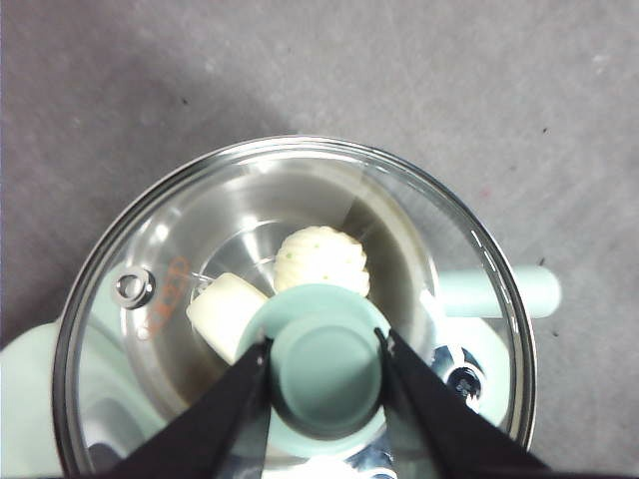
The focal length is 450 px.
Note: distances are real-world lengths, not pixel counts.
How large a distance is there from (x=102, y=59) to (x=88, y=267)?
0.994ft

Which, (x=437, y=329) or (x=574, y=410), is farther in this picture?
(x=574, y=410)

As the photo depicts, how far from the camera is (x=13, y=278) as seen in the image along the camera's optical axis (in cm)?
33.8

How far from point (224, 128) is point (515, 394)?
309 millimetres

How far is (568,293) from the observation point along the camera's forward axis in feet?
1.303

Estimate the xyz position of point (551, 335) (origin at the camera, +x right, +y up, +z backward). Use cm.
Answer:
(19.1, -8.2, -38.8)

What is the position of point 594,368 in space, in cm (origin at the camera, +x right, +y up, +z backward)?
(22.7, -10.9, -38.7)

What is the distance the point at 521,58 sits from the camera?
1.432 ft

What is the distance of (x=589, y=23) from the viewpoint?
456 millimetres

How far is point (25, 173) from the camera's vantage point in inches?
13.94

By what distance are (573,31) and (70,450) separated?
1.722ft

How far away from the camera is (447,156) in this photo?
1.333 ft

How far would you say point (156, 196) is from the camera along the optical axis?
0.155 meters

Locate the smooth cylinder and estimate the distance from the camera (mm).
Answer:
(225, 310), 238 mm

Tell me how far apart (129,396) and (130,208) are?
0.360 ft

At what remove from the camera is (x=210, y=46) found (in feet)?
1.298

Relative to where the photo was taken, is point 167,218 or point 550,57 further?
point 550,57

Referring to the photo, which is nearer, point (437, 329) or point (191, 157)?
point (437, 329)
